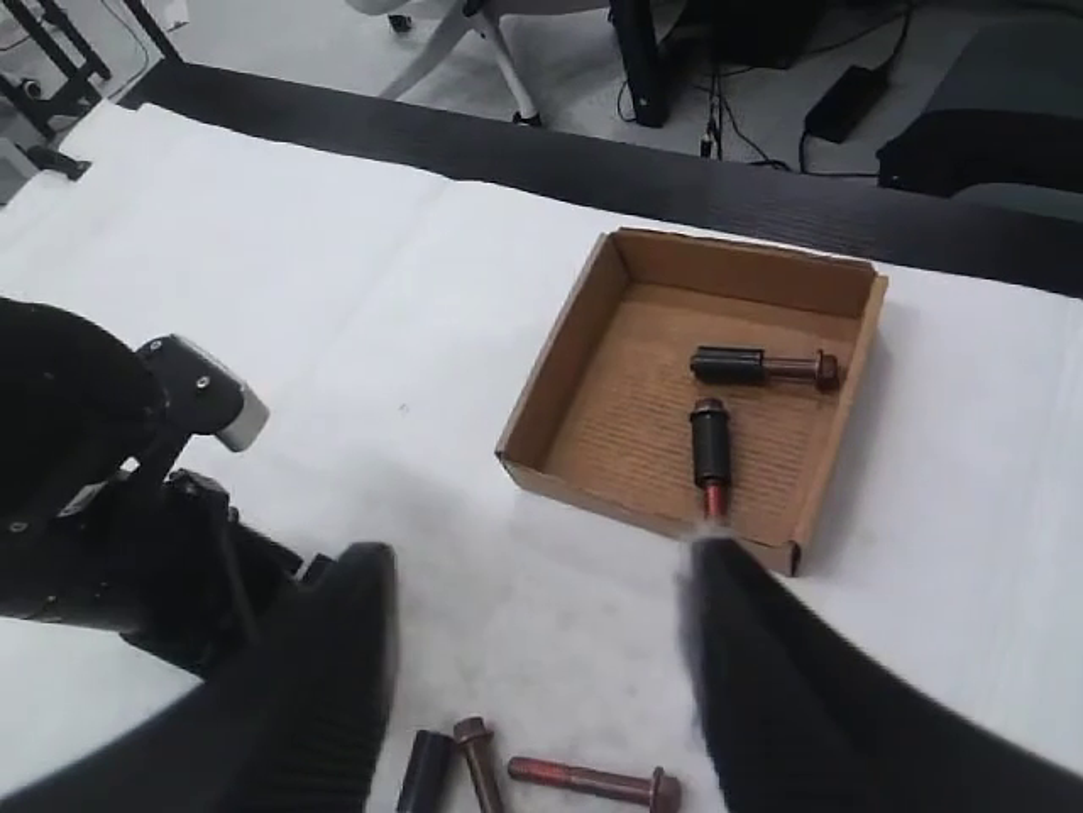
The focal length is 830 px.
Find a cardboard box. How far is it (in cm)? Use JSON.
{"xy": [596, 439], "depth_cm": 45.1}
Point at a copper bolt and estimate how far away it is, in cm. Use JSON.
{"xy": [652, 788], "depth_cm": 34.2}
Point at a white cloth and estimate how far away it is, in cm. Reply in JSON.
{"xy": [381, 297], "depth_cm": 55.5}
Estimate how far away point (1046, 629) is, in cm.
35.0
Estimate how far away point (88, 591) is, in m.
0.311
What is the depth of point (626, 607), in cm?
39.8
